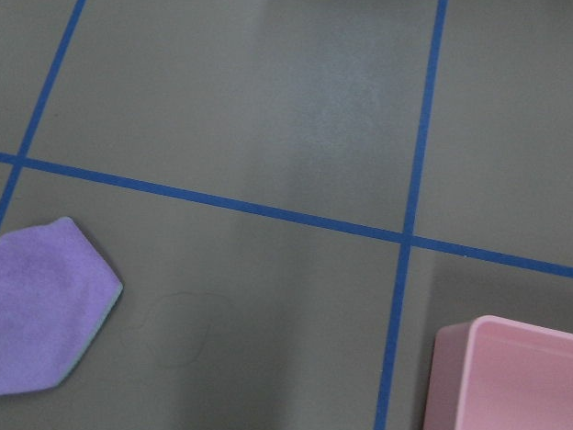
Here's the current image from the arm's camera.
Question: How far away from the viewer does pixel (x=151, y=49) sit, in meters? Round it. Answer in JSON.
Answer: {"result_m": 0.46}

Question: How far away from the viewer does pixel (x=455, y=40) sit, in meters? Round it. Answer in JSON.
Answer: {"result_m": 0.46}

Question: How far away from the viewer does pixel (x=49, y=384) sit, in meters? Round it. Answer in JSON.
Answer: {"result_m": 0.37}

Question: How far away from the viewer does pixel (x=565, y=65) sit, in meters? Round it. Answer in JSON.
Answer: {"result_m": 0.45}

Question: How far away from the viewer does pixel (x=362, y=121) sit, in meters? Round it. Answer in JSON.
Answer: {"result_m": 0.44}

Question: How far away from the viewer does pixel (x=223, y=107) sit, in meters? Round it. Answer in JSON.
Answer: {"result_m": 0.44}

